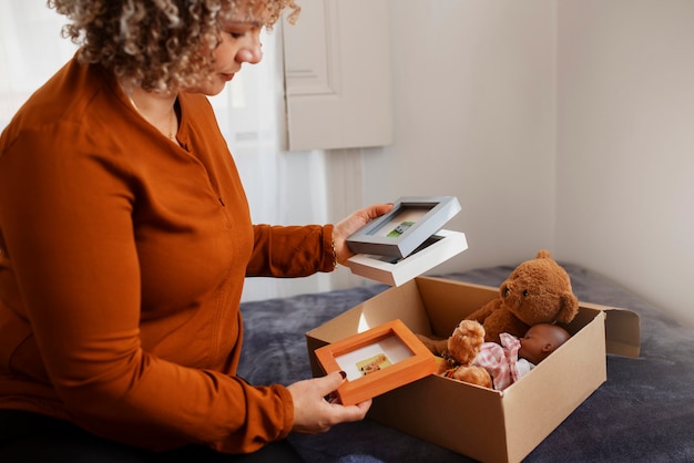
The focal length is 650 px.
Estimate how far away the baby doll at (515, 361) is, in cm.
110.8
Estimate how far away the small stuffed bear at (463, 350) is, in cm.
102.9
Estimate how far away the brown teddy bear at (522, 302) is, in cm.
116.1
